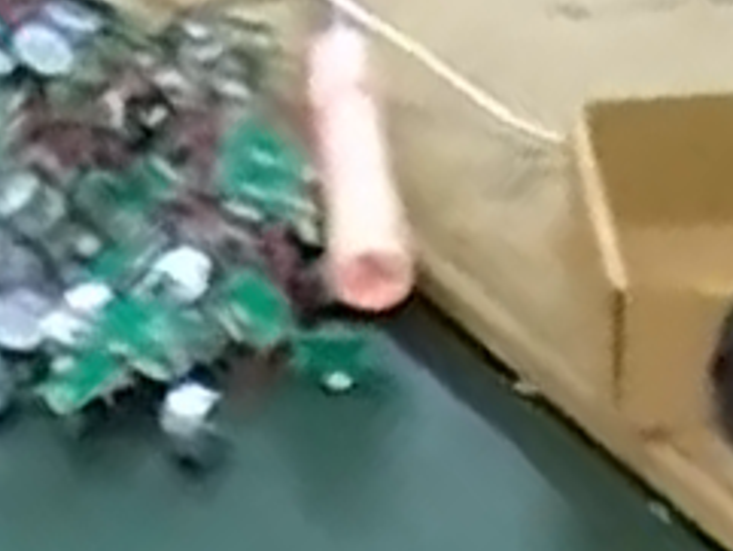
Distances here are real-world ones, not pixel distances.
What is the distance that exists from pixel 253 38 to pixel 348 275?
0.169m

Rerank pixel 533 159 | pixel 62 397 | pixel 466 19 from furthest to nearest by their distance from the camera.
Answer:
pixel 466 19
pixel 533 159
pixel 62 397

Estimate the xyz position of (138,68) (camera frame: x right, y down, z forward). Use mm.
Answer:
(-88, -80, 798)

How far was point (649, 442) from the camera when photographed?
2.103 ft

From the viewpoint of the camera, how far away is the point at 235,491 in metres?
0.706

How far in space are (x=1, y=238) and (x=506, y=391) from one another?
18.3cm

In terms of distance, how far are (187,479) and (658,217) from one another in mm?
190

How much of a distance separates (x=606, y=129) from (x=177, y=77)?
0.191 metres

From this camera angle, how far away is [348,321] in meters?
0.715

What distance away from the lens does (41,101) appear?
0.765 meters

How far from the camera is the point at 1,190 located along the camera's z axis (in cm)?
74.0

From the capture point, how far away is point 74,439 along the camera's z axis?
28.04 inches

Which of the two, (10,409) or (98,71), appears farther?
(98,71)

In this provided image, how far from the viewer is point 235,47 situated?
84.6 cm

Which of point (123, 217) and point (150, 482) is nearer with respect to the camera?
point (150, 482)

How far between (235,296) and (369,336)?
54 millimetres

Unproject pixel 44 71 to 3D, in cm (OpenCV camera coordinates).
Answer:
(-12.2, -7.7, 78.3)

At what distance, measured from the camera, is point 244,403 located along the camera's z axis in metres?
0.731

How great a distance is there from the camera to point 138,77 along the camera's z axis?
79.5 centimetres

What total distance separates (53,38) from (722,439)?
0.308 m

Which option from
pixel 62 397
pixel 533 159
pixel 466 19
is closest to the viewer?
pixel 62 397

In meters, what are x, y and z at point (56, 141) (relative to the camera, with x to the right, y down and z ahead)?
(-0.116, -0.050, 0.772)
